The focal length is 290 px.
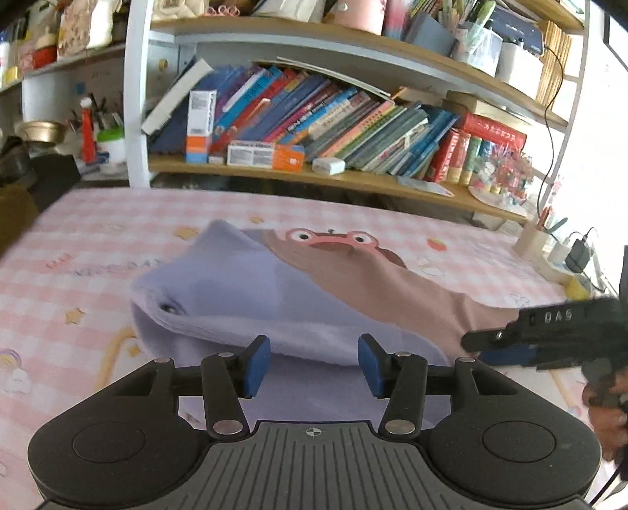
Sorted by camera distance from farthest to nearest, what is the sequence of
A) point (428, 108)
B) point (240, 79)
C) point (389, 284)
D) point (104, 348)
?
point (428, 108), point (240, 79), point (389, 284), point (104, 348)

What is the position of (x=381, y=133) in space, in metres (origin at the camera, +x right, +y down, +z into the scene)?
(0.136, -0.282, 0.549)

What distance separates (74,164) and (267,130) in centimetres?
45.8

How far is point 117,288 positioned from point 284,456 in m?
0.319

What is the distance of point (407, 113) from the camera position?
0.525m

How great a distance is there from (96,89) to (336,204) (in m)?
0.800

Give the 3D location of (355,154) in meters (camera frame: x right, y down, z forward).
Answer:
(0.083, -0.240, 0.573)

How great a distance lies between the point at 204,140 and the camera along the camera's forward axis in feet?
1.580

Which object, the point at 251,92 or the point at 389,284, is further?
the point at 251,92

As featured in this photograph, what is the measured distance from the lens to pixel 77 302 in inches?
9.86

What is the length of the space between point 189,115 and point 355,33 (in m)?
0.325

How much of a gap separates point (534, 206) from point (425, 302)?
0.573m

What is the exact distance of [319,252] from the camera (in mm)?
388

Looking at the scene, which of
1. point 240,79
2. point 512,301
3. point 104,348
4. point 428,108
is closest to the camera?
point 104,348

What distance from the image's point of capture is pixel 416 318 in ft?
0.988

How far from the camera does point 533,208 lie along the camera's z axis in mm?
608

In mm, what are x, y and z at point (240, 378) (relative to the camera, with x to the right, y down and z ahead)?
(-25, 36, 92)

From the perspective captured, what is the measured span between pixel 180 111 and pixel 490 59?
1.996 feet

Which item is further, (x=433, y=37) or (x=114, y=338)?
(x=433, y=37)

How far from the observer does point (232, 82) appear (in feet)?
1.532

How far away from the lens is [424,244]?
46.7 cm

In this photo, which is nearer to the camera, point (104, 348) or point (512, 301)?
point (104, 348)

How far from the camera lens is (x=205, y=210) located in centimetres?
44.7
